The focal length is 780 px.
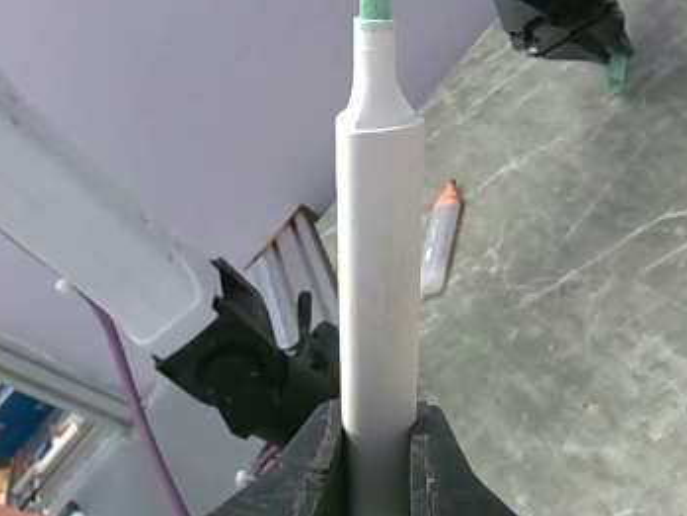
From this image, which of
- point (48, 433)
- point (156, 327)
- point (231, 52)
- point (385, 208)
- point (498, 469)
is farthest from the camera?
point (48, 433)

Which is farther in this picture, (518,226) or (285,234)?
(285,234)

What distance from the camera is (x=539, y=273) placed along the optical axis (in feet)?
1.629

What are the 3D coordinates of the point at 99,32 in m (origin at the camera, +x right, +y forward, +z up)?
(-0.205, 0.691, 0.189)

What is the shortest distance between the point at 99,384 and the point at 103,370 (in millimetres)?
16

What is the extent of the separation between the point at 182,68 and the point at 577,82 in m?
0.350

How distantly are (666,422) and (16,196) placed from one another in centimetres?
35.1

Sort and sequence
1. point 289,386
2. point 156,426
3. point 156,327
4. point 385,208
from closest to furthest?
point 385,208 < point 156,327 < point 289,386 < point 156,426

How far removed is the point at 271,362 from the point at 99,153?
0.338 metres

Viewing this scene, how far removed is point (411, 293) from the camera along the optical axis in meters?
0.118

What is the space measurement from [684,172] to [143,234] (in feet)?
1.036

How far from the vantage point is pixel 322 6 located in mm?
721

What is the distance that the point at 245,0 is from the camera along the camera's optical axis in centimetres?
70.5

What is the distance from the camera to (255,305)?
521mm

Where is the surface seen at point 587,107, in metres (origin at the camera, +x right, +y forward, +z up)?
(0.174, 0.551, 0.107)

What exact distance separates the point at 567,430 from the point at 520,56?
35.8 centimetres

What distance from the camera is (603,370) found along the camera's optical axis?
41.5 cm

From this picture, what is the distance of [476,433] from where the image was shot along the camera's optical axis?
1.519 ft

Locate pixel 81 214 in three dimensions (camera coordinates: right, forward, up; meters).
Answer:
(-0.140, 0.433, 0.023)

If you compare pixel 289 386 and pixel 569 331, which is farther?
pixel 289 386

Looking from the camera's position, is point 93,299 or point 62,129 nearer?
point 93,299

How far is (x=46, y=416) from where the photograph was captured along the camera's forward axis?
107.4 cm

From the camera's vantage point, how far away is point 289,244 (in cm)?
79.6
